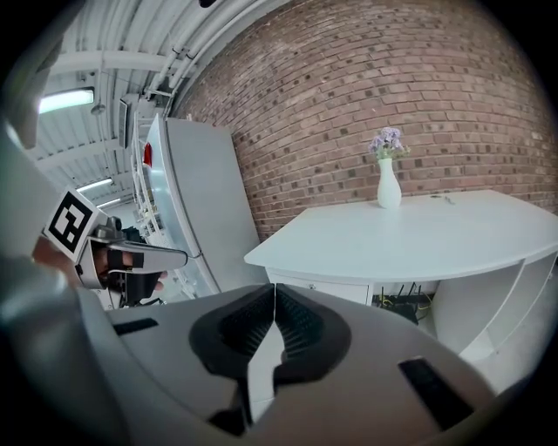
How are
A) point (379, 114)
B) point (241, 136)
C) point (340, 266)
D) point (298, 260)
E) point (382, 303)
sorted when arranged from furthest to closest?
1. point (241, 136)
2. point (382, 303)
3. point (379, 114)
4. point (298, 260)
5. point (340, 266)

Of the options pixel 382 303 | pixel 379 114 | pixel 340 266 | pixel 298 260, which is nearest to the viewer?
pixel 340 266

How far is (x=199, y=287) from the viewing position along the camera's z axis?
857 millimetres

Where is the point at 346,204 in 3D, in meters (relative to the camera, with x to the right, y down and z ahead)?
(0.402, -0.095, 0.706)

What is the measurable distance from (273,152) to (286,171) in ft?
0.535

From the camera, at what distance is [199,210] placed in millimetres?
692

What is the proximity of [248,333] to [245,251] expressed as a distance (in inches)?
37.33

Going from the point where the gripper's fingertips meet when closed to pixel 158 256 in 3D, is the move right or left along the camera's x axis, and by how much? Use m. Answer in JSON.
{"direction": "left", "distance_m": 0.146}

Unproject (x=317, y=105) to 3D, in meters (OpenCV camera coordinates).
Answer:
(0.237, -0.668, 0.604)

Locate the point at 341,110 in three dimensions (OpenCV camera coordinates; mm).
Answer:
(353, -607, 554)

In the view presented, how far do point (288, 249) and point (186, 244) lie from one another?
602 mm

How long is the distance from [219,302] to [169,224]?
937 millimetres

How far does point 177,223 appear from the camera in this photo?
0.616 meters

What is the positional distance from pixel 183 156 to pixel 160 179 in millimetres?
184

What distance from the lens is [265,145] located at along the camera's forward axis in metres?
0.863

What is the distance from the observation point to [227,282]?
800 millimetres

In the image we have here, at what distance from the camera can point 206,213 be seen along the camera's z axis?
0.729m

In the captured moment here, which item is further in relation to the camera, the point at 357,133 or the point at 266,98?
the point at 266,98

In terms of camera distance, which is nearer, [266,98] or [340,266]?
[340,266]

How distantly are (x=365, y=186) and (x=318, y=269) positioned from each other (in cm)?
62.6

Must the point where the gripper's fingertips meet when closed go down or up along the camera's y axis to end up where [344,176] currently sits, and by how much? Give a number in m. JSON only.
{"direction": "up", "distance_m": 0.304}

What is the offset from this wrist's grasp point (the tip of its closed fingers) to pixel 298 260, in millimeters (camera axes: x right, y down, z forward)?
(60, 44, 206)

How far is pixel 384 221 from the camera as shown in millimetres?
367

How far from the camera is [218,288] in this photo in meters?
0.740

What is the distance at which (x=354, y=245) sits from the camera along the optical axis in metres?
0.302

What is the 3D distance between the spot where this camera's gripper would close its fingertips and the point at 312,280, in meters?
0.284
